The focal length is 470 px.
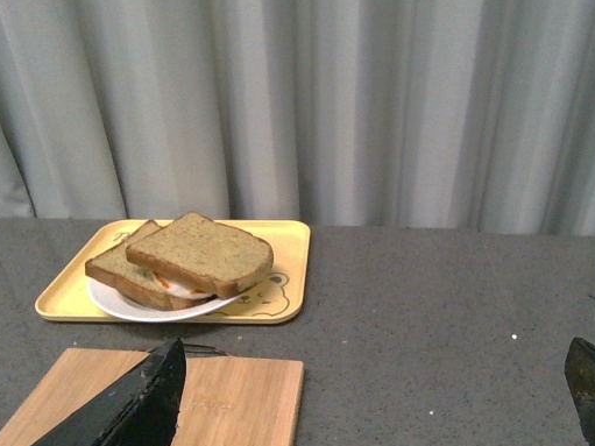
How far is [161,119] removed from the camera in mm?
658

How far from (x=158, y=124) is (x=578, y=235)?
639 mm

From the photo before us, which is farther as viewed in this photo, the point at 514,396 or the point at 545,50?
the point at 545,50

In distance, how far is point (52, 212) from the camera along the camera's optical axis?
0.782 meters

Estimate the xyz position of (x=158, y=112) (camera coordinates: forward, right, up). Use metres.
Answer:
(0.655, -0.189, 0.151)

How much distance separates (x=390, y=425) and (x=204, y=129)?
474 mm

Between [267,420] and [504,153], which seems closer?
[267,420]

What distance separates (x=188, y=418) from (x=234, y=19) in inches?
18.85

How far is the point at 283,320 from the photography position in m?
0.526

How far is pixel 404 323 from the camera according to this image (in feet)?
1.679

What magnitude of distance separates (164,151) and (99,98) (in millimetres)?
122

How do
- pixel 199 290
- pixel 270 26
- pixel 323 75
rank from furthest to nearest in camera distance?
pixel 323 75 > pixel 270 26 > pixel 199 290

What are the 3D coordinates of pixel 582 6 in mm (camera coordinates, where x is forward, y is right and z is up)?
(547, 345, 262)

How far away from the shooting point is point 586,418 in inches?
3.41

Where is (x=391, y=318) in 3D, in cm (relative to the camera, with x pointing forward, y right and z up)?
(52.0, 10.8, -10.9)

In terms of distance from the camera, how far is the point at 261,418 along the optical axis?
0.375 meters

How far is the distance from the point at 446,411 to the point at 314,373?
0.425ft

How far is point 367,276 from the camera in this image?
0.602m

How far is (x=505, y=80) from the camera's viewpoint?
2.062 ft

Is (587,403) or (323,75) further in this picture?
(323,75)

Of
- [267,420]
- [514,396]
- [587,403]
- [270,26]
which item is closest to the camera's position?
[587,403]

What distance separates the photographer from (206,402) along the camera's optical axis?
0.399 meters

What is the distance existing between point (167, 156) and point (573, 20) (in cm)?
56.2
